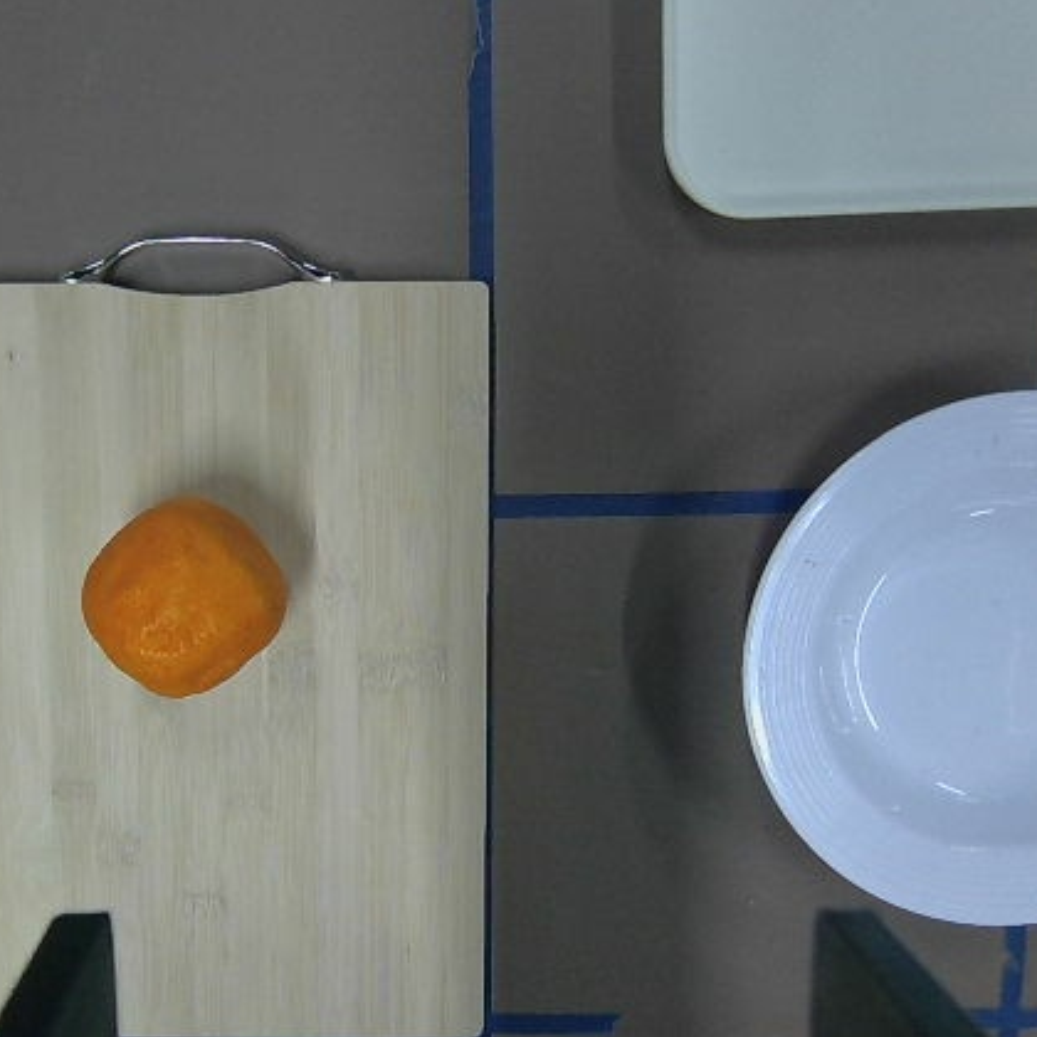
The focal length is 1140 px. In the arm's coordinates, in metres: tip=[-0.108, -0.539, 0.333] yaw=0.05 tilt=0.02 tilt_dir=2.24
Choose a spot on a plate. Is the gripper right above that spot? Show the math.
Plate: at (946, 650)
Where the gripper would land: (411, 594)
Offset right in the picture: about 0.228 m
Offset up in the picture: about -0.028 m
Picture right, in the arm's axes = (cos(yaw), sin(yaw)) = (cos(0.05), sin(0.05)) = (0.999, 0.050)
Picture up, in the arm's axes = (-sin(yaw), cos(yaw)) = (-0.050, 0.999)
Move = offset right * picture right + offset up * picture up = 0.228 * (0.999, 0.050) + (-0.028) * (-0.050, 0.999) = (0.229, -0.017) m
New position = tip + move = (-0.108, -0.539) + (0.229, -0.017) = (0.121, -0.556) m
Distance to move = sqrt(0.229^2 + (-0.017)^2) = 0.230 m
Lined up (within 0.02 m)? 0.230 >= 0.02, so no
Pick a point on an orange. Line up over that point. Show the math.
Orange: at (186, 591)
Where the gripper would land: (411, 594)
Offset right in the picture: about -0.084 m
Offset up in the picture: about 0.012 m
Picture right, in the arm's axes = (cos(yaw), sin(yaw)) = (cos(0.05), sin(0.05)) = (0.999, 0.050)
Picture up, in the arm's axes = (-sin(yaw), cos(yaw)) = (-0.050, 0.999)
Move = offset right * picture right + offset up * picture up = -0.084 * (0.999, 0.050) + 0.012 * (-0.050, 0.999) = (-0.085, 0.008) m
New position = tip + move = (-0.108, -0.539) + (-0.085, 0.008) = (-0.193, -0.531) m
Distance to move = sqrt((-0.085)^2 + 0.008^2) = 0.085 m
Lined up before the move (within 0.02 m)? 0.085 >= 0.02, so no
